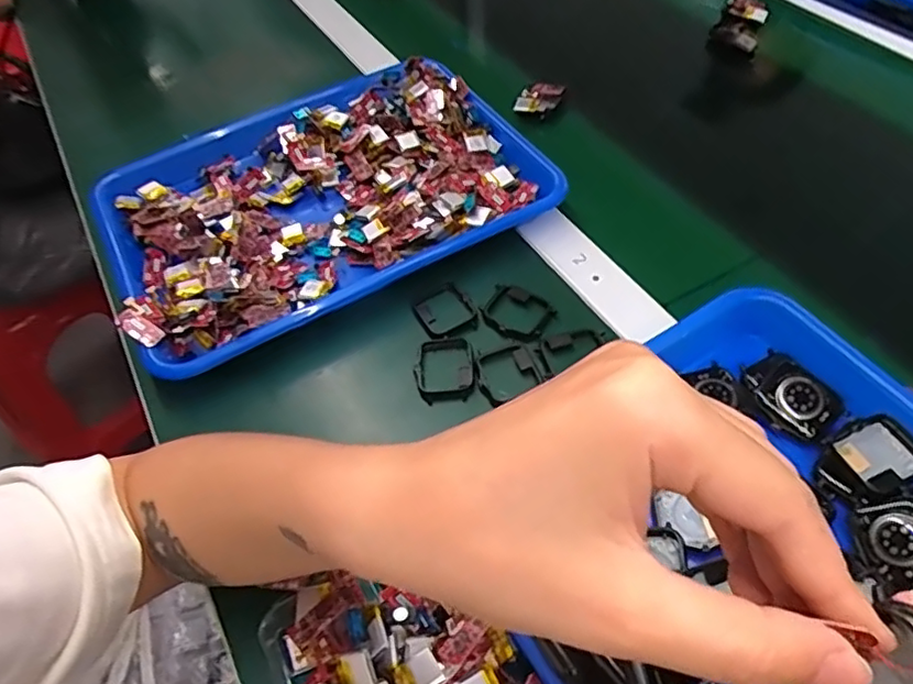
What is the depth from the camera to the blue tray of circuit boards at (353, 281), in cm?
54.1
